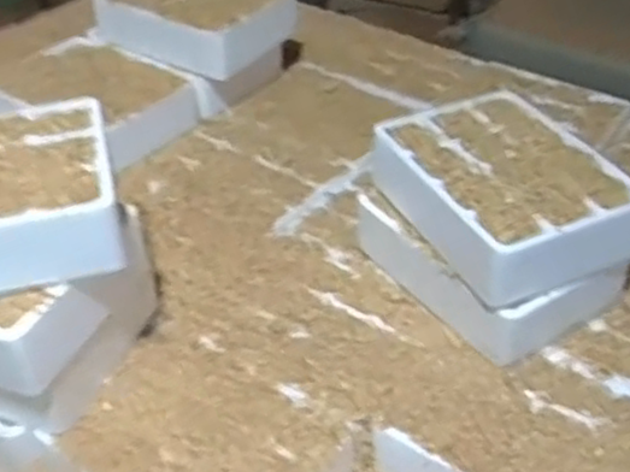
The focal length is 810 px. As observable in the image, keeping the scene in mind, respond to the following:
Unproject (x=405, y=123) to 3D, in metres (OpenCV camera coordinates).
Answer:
(0.099, -0.123, 0.890)

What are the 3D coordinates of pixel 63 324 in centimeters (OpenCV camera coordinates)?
(-20.8, 7.3, 67.4)

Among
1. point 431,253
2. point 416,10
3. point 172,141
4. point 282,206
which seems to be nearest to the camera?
point 431,253

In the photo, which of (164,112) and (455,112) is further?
(164,112)

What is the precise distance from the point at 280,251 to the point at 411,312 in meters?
0.180

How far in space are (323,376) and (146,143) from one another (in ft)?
1.461

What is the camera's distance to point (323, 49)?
138.8cm

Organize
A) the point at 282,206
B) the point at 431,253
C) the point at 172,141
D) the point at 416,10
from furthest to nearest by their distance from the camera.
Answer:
the point at 416,10
the point at 172,141
the point at 282,206
the point at 431,253

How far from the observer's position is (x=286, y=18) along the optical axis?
1.181 metres

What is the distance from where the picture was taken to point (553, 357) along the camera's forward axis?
2.685 ft

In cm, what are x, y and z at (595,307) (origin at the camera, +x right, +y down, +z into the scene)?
(29.2, 7.5, 84.7)

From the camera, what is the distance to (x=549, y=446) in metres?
0.726

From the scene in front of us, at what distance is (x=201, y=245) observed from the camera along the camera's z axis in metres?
0.944

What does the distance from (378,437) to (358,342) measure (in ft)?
0.352

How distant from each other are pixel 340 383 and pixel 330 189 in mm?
330

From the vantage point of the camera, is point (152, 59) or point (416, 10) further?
point (416, 10)

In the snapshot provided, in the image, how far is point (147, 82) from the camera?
1096mm

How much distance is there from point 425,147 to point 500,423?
0.939ft

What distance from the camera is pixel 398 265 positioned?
2.892 ft

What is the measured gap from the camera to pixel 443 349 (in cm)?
82.2

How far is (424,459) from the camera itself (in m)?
0.725

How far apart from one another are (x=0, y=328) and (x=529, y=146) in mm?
534

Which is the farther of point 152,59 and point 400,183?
point 152,59
